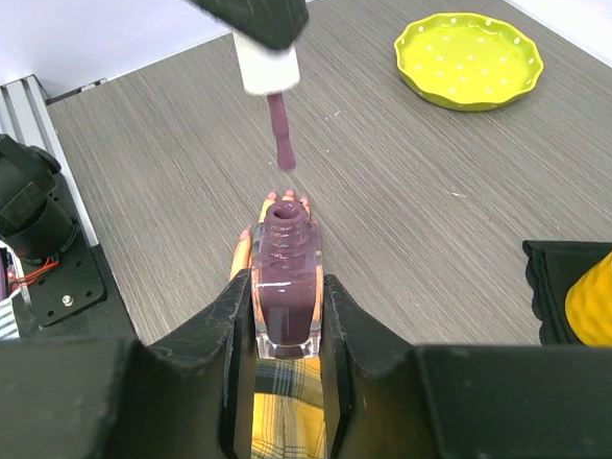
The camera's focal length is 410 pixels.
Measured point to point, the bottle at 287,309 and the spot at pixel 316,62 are five hundred fifty-five millimetres apart.
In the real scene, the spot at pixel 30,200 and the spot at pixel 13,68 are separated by three hundred sixty millimetres, point to point.
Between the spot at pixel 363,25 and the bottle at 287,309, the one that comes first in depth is the bottle at 287,309.
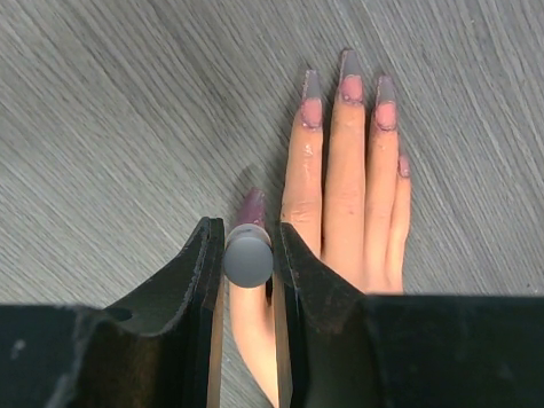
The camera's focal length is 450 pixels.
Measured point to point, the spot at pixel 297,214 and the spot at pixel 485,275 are one hundred thirty-five millimetres apart.
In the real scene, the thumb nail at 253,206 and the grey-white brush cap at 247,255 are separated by fifty-eight millimetres, point to point.
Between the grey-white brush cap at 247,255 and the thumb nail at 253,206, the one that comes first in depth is the grey-white brush cap.
